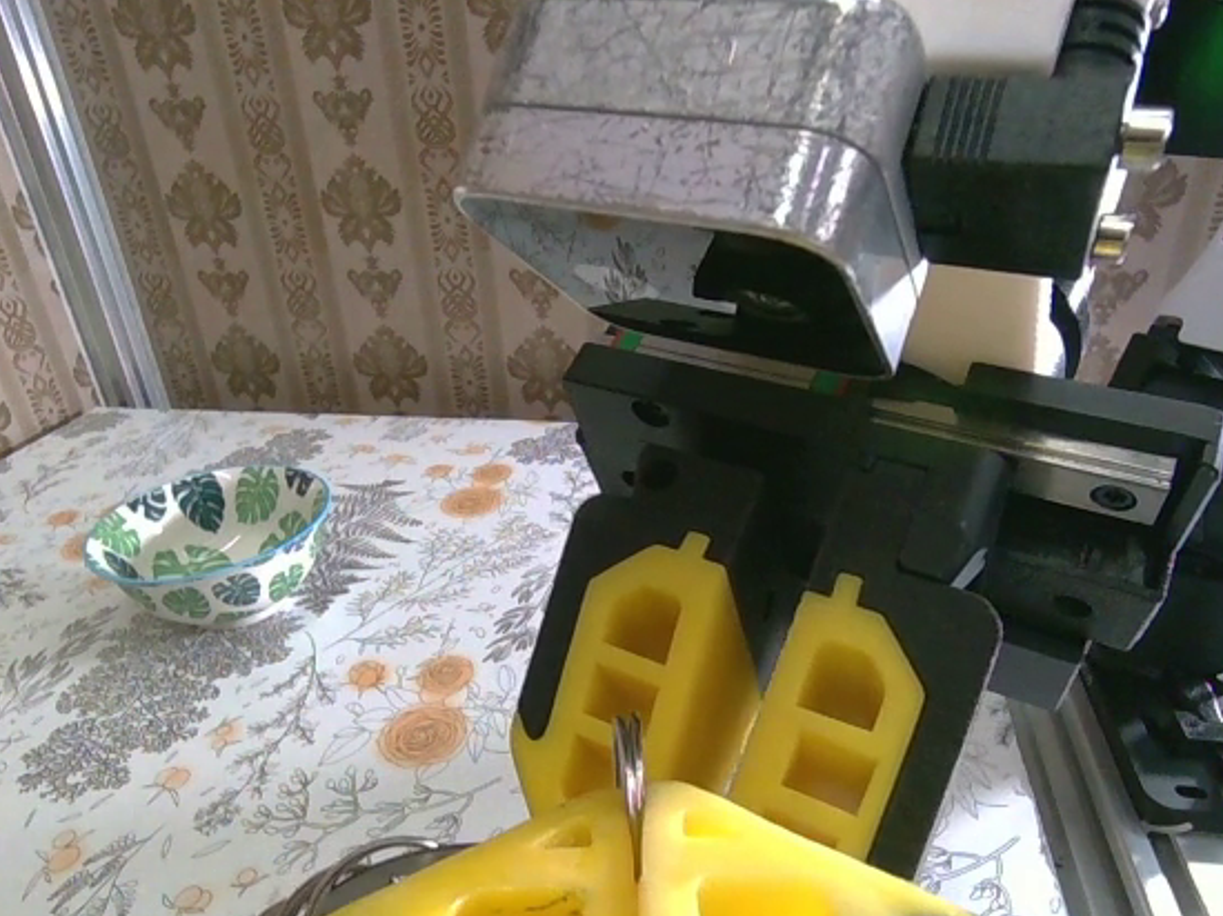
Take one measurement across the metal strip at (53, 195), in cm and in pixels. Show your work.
True size ~ 5.7 cm
Edge pixels: (29, 204), (98, 180)
Size in the image = sqrt((98 - 29)**2 + (204 - 180)**2) = 73 px
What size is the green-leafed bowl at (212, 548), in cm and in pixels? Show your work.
True size ~ 11.8 cm
Edge pixels: (87, 545), (319, 545)
Size in the image = 319 - 87 = 232 px
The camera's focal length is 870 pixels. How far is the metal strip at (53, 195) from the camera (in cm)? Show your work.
Distance from the camera = focal length * true size / size in the image = 870 * 5.7 / 73 = 67.9 cm
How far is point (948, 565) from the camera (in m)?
0.115
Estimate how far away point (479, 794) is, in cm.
35.3
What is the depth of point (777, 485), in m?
0.138
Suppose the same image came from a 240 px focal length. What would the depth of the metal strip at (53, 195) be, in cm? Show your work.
Distance from the camera = focal length * true size / size in the image = 240 * 5.7 / 73 = 18.7 cm
